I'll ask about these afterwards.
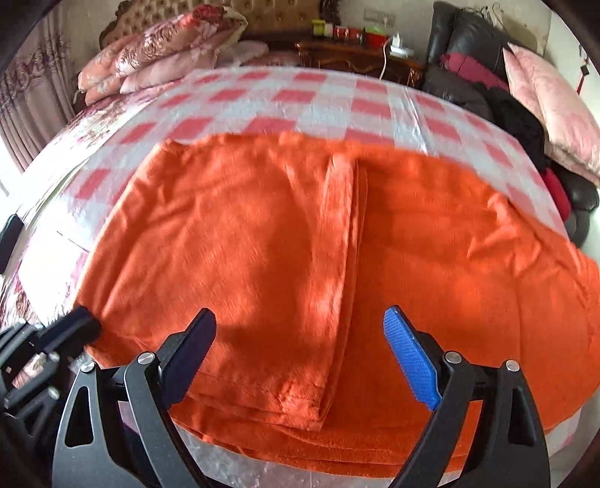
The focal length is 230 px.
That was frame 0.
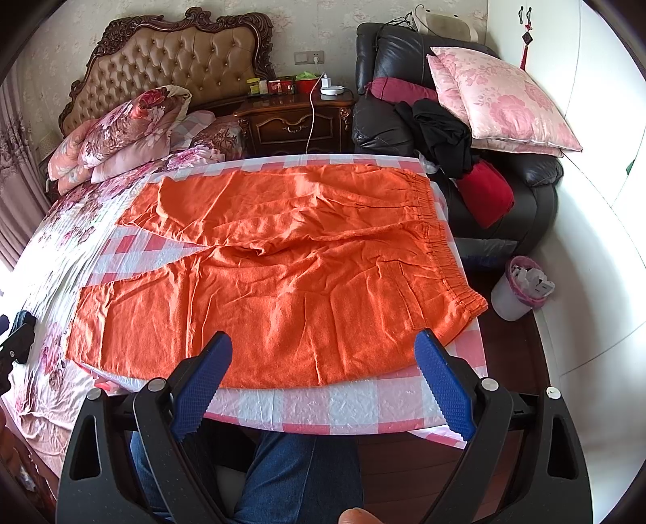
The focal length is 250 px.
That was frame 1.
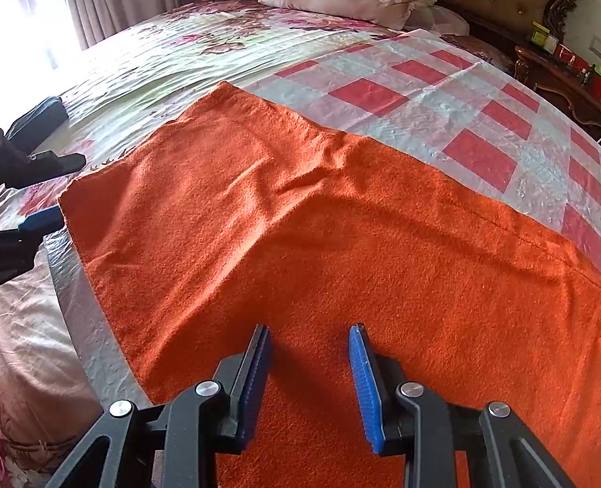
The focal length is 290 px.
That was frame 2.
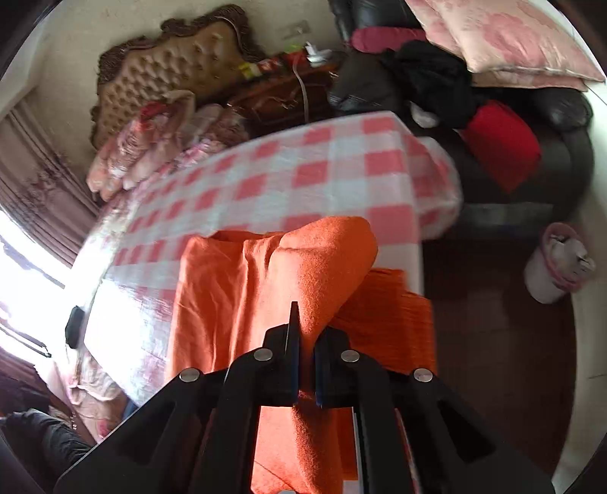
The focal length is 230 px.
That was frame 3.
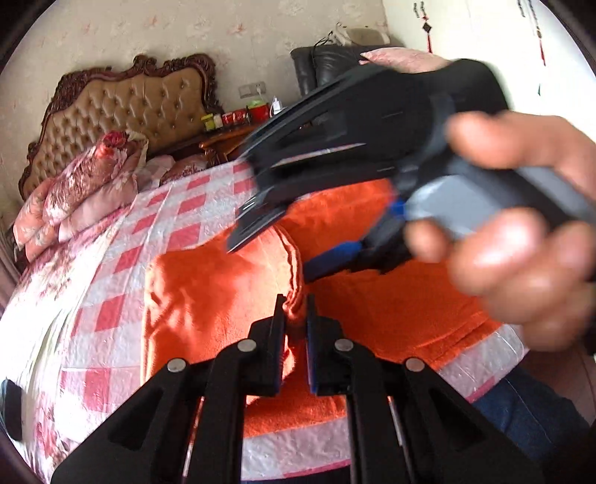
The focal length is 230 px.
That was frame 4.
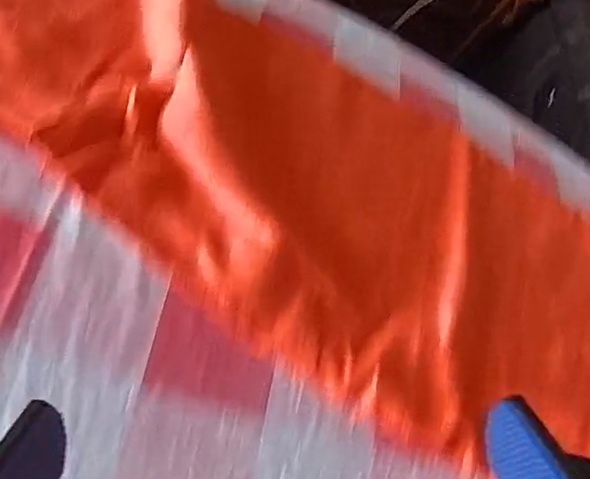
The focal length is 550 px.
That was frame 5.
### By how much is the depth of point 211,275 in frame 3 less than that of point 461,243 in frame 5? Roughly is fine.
5 cm

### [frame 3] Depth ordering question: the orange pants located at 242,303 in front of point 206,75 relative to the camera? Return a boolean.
true

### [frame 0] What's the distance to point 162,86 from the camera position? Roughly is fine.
77 cm

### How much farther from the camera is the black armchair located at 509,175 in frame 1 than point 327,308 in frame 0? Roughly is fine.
61 cm

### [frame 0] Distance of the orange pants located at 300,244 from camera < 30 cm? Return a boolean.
true

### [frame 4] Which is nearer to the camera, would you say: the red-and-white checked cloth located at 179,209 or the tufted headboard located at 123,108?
the red-and-white checked cloth

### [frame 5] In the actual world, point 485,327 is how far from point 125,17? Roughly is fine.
28 cm

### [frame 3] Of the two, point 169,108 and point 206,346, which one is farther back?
point 169,108

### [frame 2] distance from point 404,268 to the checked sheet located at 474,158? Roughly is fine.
13 cm

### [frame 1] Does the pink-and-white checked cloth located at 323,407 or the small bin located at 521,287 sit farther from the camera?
the small bin

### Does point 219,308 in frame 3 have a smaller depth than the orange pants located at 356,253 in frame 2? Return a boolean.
false

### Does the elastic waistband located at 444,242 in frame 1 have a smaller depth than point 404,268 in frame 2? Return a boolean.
false

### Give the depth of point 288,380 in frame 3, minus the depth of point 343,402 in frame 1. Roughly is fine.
-22 cm

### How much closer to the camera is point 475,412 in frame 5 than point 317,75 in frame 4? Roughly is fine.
76 cm

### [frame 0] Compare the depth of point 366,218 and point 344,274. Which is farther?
point 366,218

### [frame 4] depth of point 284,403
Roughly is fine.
13 cm

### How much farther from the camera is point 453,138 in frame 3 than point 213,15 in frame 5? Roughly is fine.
13 cm

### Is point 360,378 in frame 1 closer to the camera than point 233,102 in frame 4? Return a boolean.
true

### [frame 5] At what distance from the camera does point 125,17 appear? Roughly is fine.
30 cm

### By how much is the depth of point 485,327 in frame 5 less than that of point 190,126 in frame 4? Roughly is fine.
89 cm

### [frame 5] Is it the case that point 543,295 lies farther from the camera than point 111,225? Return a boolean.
true

